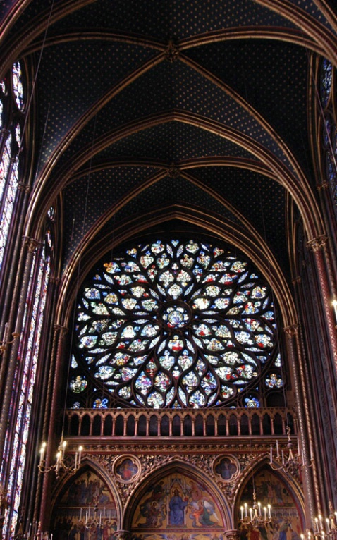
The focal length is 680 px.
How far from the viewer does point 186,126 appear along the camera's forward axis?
65.3ft

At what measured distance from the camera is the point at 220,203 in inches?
865

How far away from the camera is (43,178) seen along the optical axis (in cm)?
1703

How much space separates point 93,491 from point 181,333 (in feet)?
18.2

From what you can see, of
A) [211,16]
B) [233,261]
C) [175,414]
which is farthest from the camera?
[233,261]

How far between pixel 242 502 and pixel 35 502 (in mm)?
5505

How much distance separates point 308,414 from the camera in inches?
712

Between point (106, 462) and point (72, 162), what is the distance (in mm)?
8263

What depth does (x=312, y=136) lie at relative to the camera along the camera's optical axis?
17.4m

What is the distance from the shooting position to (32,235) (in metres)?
16.4

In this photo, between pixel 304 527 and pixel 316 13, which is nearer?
pixel 316 13

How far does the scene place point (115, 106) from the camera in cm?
1842

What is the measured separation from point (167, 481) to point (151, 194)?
912cm

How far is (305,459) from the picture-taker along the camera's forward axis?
695 inches

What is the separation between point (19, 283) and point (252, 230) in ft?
28.9

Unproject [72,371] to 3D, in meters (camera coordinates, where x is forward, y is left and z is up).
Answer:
(20.70, 2.94, -3.09)

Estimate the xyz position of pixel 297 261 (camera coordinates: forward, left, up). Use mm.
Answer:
(20641, -3916, 247)

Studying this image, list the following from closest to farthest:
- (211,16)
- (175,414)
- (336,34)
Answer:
(336,34) → (211,16) → (175,414)

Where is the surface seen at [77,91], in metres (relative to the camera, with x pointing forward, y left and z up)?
(17.50, 2.36, 4.59)

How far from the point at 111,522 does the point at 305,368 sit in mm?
6706

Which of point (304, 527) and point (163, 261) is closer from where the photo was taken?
point (304, 527)

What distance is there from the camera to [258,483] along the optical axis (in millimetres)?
18672
